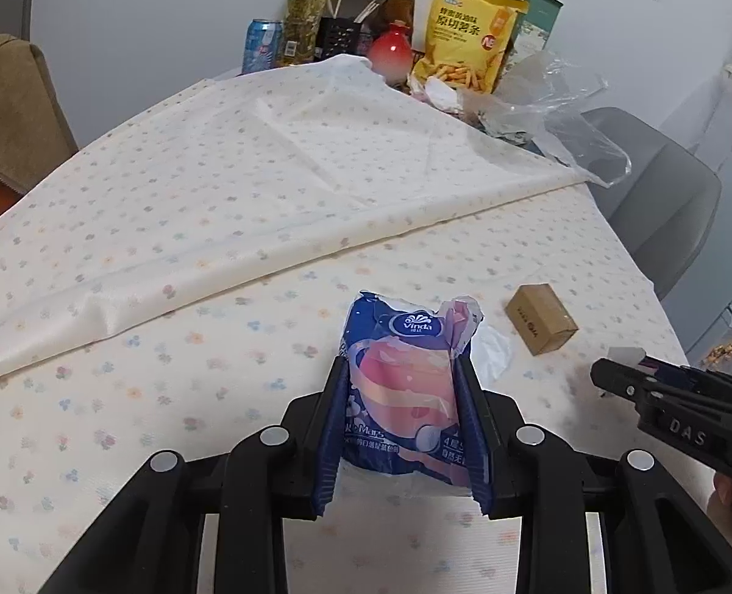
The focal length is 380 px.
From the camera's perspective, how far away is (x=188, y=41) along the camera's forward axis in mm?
853

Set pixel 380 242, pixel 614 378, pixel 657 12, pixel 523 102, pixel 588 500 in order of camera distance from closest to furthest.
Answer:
1. pixel 588 500
2. pixel 614 378
3. pixel 380 242
4. pixel 523 102
5. pixel 657 12

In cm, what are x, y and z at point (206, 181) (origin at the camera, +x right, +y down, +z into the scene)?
(-14.6, -10.1, 30.6)

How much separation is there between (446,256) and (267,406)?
0.632 feet

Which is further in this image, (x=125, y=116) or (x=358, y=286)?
(x=125, y=116)

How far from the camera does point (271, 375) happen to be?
19.5 cm

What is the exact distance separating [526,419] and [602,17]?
1.137 m

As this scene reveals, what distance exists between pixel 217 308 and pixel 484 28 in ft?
2.540

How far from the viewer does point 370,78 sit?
481 millimetres

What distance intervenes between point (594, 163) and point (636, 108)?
66.8cm

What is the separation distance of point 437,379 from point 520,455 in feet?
0.145

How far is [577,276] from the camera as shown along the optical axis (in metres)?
0.333

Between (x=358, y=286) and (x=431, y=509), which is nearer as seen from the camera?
(x=431, y=509)

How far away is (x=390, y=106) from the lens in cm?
48.5

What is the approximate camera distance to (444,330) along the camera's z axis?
12.8cm

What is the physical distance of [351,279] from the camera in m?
0.261

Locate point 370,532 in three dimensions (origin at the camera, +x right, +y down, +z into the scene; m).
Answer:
(0.000, 0.107, 0.146)

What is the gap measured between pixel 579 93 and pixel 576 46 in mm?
677

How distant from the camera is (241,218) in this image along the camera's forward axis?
279 millimetres

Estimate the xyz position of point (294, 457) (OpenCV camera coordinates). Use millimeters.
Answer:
(-16, 35, 76)

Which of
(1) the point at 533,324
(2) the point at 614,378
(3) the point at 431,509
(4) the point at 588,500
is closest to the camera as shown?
(4) the point at 588,500

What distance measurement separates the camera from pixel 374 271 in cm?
27.2

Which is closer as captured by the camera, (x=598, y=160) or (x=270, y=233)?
(x=270, y=233)
